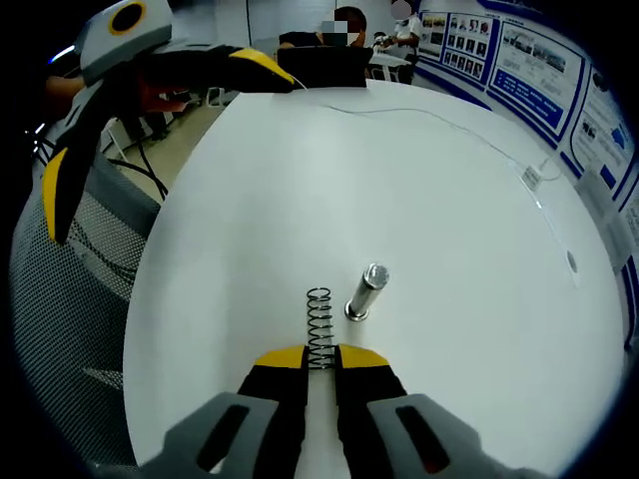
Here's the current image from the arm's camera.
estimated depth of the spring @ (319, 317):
13.4 centimetres
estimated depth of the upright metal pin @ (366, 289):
9.1 centimetres
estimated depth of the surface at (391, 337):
12.7 centimetres
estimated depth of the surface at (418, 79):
279.0 centimetres
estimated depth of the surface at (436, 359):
11.6 centimetres
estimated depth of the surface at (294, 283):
14.8 centimetres
